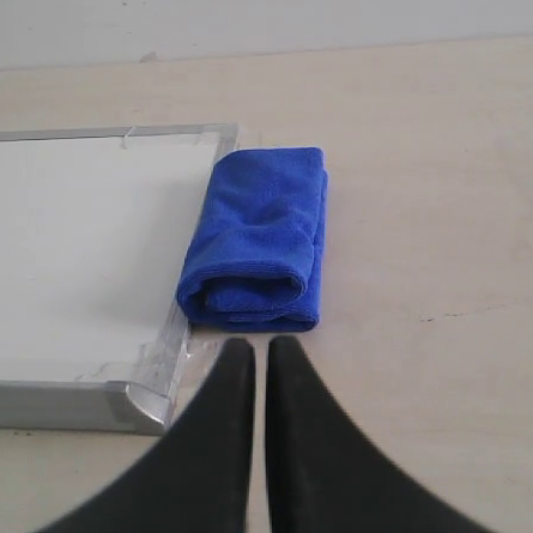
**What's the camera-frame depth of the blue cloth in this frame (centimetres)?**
roughly 32.9cm

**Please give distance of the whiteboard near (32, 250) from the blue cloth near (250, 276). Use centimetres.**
roughly 18.3cm

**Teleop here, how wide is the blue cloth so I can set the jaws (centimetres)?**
roughly 8.3cm

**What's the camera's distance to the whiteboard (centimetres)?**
roughly 42.3cm

